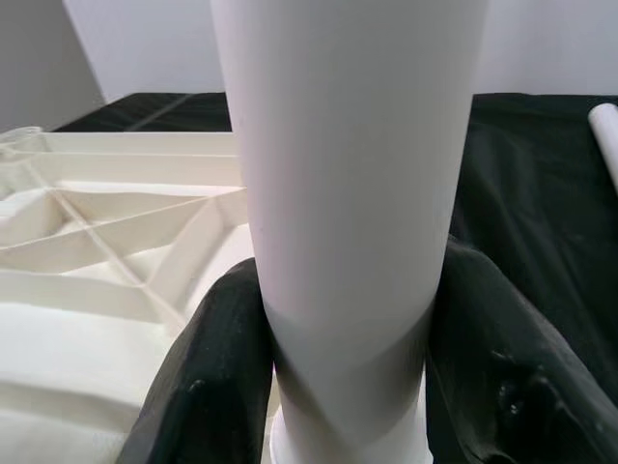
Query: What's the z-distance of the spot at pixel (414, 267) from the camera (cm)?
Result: The spot at pixel (414, 267) sits about 6.1 centimeters away.
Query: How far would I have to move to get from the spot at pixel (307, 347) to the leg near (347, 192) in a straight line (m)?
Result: It's about 0.029 meters.
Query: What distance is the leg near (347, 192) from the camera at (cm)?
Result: Approximately 5.4 centimeters.
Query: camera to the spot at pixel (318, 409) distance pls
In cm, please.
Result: The spot at pixel (318, 409) sits about 7.5 centimeters away.
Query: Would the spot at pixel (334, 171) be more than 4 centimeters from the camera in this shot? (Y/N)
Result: Y
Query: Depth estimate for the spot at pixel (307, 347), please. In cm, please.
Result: Its depth is about 6.7 centimeters.
